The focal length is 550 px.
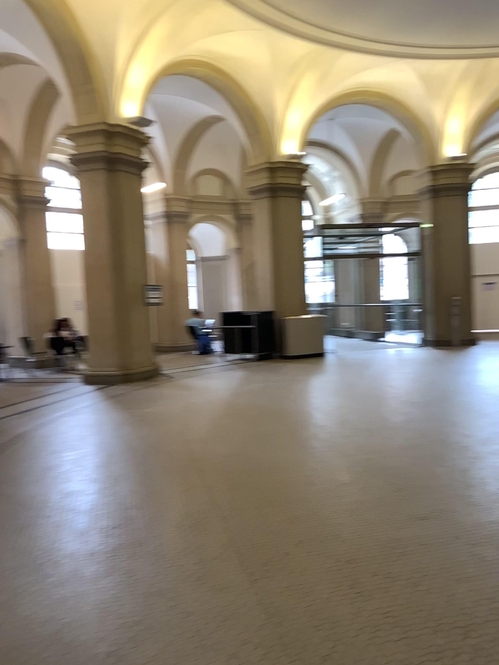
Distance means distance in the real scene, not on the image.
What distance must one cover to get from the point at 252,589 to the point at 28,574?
1.22 meters

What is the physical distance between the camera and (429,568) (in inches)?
111

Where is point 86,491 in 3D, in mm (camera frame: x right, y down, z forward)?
(-1252, 1220, 4203)

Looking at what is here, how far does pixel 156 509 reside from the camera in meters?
3.79

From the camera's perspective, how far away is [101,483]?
436 centimetres

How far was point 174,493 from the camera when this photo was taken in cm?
408

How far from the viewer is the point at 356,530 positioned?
331 centimetres

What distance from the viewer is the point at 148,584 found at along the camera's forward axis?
2793mm

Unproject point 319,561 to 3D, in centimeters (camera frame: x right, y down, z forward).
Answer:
(37, 123, 294)

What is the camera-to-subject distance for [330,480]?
166 inches

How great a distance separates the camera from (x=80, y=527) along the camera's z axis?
3.55 metres

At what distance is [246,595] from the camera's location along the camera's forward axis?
104 inches

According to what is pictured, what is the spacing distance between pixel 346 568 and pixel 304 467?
169cm

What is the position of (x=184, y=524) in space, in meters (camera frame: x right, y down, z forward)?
(-0.42, 1.23, 3.51)
